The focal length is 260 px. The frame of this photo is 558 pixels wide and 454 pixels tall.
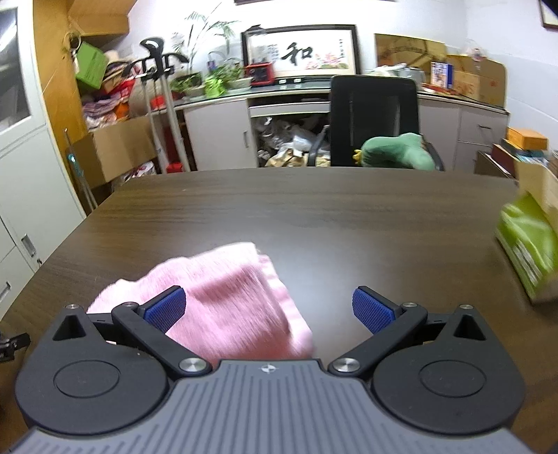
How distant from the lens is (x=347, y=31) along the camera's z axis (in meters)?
1.441

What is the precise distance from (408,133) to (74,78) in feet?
6.931

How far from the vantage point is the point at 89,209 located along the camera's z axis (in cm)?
123.1

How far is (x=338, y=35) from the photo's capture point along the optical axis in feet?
4.826

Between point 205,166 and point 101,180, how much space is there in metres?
0.698

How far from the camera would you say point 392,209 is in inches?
14.80

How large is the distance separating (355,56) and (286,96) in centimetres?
73.4

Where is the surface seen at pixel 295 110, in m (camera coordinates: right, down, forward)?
(0.139, -0.664, 1.373)

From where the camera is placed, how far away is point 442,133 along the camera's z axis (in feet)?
4.013

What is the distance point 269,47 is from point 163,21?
98.2 cm

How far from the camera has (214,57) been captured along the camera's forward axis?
163.7 cm

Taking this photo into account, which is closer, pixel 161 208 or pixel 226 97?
pixel 161 208

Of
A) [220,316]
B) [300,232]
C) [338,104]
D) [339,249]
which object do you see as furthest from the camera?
[338,104]

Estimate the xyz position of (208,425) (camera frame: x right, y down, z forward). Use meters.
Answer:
(-0.013, 0.040, 0.040)

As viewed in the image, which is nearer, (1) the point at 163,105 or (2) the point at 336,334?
(2) the point at 336,334

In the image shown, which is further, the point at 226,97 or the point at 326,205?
the point at 226,97

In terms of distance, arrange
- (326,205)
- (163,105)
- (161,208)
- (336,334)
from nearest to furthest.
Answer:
(336,334)
(326,205)
(161,208)
(163,105)

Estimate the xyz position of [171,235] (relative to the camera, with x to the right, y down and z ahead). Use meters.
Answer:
(-0.157, 0.012, 0.387)

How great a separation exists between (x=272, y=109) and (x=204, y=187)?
1.071 metres

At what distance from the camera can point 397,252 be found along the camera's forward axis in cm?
30.1

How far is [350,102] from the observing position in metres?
1.113

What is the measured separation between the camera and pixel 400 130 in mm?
1090

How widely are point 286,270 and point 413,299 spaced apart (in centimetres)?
15.0
